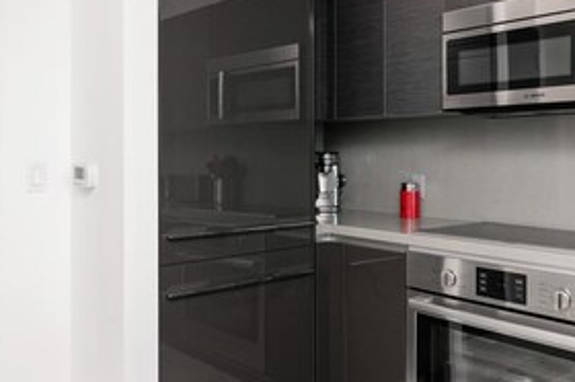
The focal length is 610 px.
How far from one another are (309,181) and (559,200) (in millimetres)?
1066

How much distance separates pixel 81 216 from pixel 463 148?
1840 millimetres

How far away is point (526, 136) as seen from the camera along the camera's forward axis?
2836 millimetres

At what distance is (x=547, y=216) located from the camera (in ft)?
9.17

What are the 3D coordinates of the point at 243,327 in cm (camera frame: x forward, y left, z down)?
(253, 19, 55)

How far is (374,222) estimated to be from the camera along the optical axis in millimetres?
2934

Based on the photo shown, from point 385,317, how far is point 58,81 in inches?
65.6

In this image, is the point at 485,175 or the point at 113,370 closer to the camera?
the point at 113,370

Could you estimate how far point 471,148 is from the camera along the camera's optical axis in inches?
120

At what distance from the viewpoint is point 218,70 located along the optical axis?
7.75 ft

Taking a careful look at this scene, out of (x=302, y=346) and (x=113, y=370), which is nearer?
(x=113, y=370)

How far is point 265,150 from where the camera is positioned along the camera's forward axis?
2574 mm

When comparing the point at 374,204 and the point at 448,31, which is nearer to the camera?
the point at 448,31

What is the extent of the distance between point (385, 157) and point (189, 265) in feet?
4.88

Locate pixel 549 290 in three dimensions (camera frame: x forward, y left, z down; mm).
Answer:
(2143, -853, 320)

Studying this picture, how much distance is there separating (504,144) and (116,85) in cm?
180

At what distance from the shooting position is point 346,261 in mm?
2801

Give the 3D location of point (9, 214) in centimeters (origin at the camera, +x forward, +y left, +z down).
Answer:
(231, 109, 9)

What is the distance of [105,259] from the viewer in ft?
7.36

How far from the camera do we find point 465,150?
307 centimetres

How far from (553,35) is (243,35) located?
1143 mm

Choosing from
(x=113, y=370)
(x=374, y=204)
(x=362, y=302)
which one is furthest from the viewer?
(x=374, y=204)

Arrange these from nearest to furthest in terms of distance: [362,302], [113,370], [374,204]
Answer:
1. [113,370]
2. [362,302]
3. [374,204]
